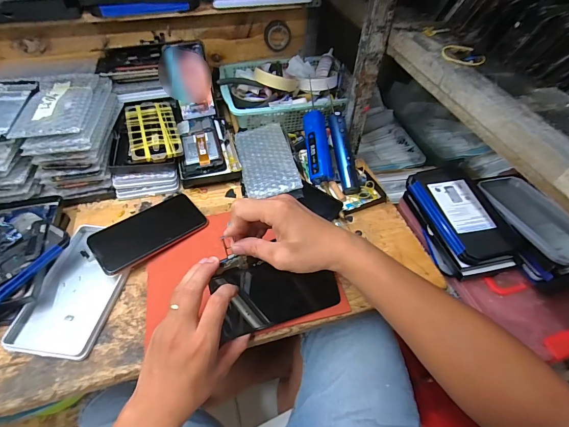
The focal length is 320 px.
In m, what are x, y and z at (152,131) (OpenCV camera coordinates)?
(-0.222, -0.139, 0.543)

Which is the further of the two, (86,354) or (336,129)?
(336,129)

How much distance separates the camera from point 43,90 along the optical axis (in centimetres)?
48.8

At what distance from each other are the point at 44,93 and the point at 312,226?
1.515 feet

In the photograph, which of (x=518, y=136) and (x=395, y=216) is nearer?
(x=518, y=136)

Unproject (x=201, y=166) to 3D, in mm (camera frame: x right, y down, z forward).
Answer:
(-138, -78, 535)

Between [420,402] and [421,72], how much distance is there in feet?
2.048

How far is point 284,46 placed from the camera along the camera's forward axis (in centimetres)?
67.3

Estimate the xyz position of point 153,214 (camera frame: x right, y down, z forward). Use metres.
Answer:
(-0.187, 0.001, 0.461)

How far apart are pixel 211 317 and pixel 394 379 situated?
0.308 m

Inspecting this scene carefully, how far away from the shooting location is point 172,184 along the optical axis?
0.536 meters

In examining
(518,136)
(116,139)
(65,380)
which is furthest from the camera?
(116,139)

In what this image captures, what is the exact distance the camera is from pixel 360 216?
525 millimetres

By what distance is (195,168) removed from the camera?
0.533 meters

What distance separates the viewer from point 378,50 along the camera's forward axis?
1.545ft

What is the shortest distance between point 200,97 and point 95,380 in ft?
1.591

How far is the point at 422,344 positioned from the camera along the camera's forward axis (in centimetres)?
32.1

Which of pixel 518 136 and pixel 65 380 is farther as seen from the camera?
pixel 65 380

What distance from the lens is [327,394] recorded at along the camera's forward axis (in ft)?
1.549

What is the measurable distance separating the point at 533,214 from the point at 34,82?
824 mm

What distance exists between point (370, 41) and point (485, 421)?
18.42 inches

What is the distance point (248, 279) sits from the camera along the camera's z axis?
117.1 centimetres

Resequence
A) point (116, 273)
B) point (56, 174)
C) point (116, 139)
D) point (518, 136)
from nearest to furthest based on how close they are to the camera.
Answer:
1. point (518, 136)
2. point (116, 273)
3. point (56, 174)
4. point (116, 139)
